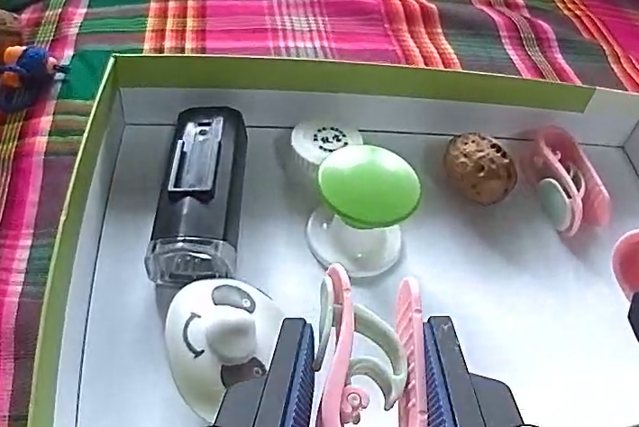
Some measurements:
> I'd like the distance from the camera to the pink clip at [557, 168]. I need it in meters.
0.216 m
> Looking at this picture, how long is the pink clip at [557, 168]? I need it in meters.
0.046 m
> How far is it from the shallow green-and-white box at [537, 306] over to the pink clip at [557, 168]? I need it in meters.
0.059 m
